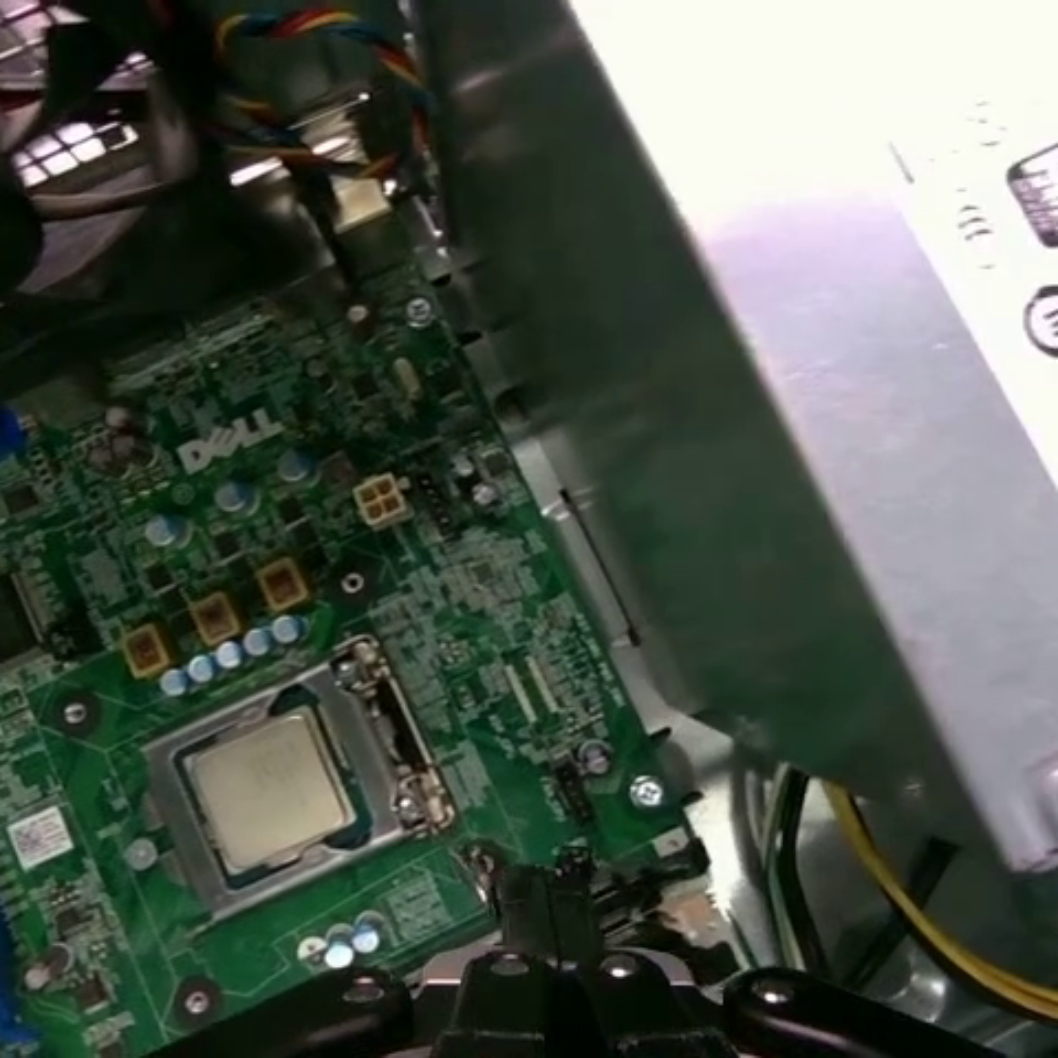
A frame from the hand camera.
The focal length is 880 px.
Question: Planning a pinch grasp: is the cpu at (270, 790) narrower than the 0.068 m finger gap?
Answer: Yes.

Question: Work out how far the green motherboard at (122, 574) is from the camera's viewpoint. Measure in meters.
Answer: 0.218 m.

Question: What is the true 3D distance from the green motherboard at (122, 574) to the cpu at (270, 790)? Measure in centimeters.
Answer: 6.5 cm.

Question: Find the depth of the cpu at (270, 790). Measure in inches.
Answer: 8.1 in.

